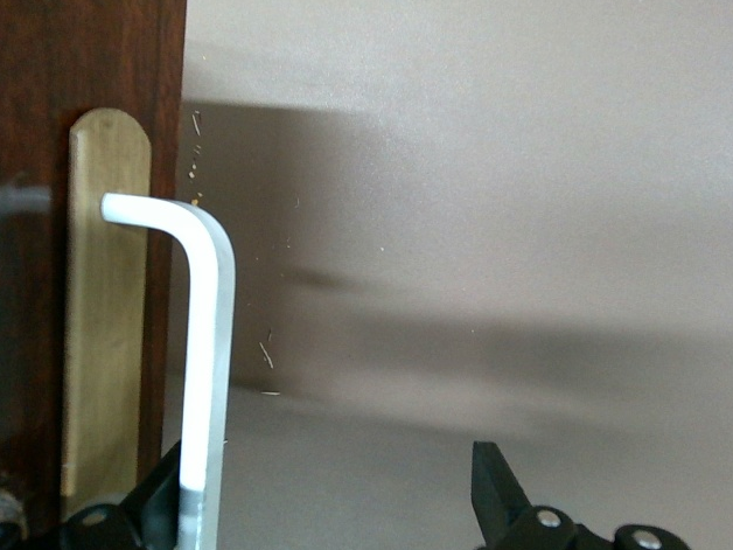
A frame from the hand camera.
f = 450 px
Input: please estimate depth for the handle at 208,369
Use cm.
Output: 11.3
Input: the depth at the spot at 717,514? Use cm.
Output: 24.6
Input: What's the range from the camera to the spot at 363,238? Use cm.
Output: 25.8
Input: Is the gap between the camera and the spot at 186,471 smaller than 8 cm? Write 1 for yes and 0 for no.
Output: 0
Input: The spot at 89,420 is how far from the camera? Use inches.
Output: 4.7
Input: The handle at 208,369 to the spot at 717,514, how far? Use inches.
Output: 11.4
